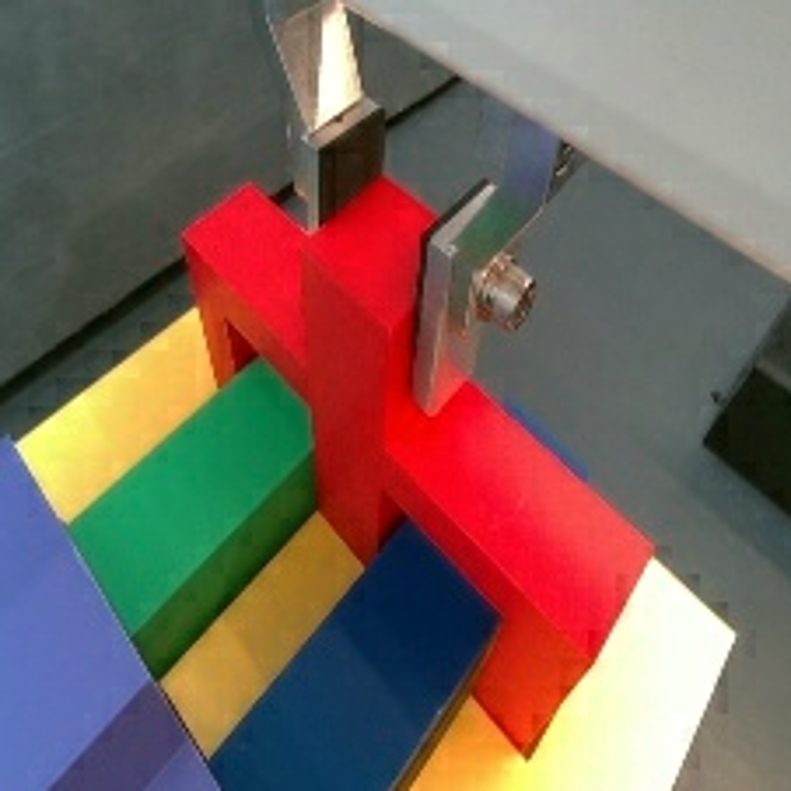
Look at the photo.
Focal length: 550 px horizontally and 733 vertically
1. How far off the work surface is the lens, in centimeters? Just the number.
23.1
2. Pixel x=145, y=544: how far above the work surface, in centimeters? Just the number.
8.1
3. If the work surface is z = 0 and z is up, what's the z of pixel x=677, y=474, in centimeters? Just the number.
0.0
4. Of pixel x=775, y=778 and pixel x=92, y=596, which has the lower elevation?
pixel x=775, y=778
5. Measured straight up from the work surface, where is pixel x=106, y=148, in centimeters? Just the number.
5.3
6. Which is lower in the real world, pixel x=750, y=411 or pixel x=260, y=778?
pixel x=750, y=411
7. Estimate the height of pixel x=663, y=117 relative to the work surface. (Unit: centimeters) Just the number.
20.0
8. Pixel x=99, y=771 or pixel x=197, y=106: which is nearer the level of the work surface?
pixel x=197, y=106
